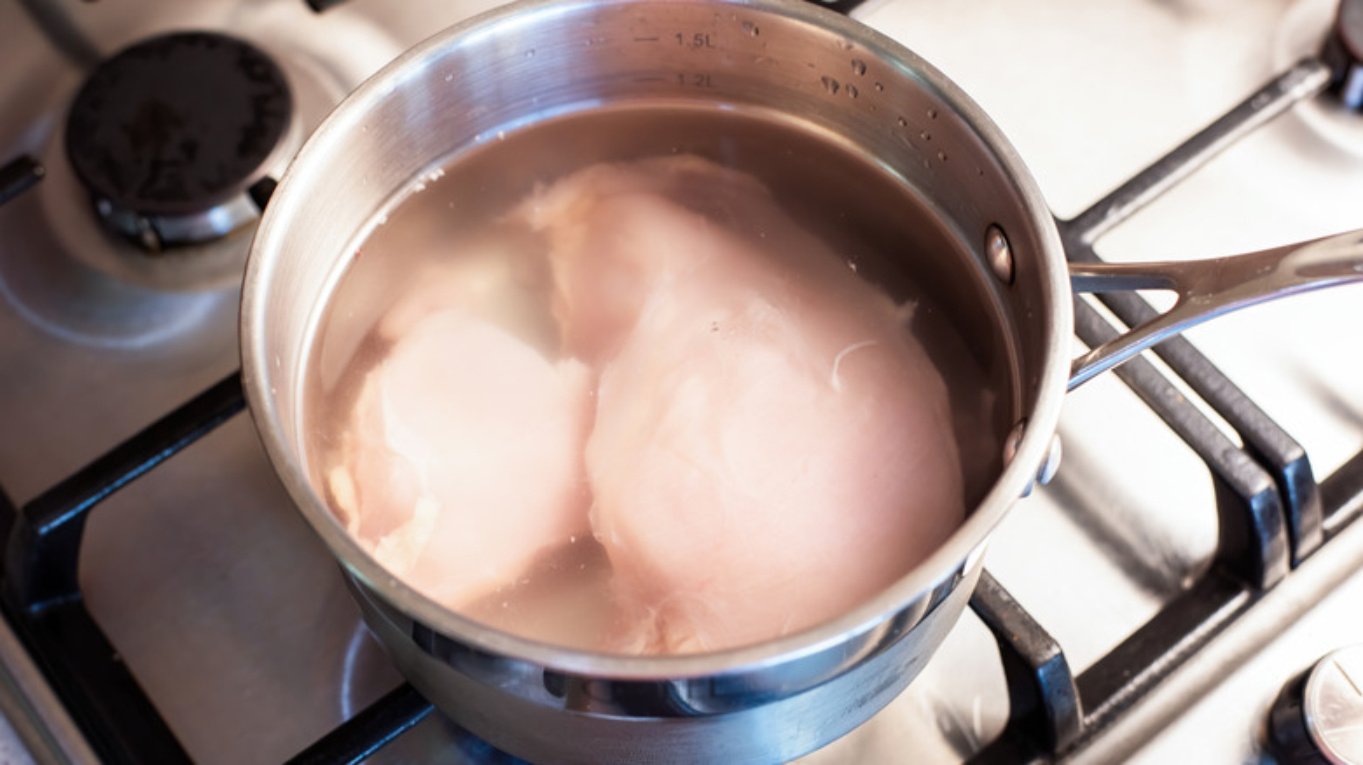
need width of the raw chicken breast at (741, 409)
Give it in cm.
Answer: 8.9
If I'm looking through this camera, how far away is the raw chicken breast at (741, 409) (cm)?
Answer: 52.1
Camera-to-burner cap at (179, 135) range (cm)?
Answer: 57.4
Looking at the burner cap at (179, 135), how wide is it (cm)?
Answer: 6.4
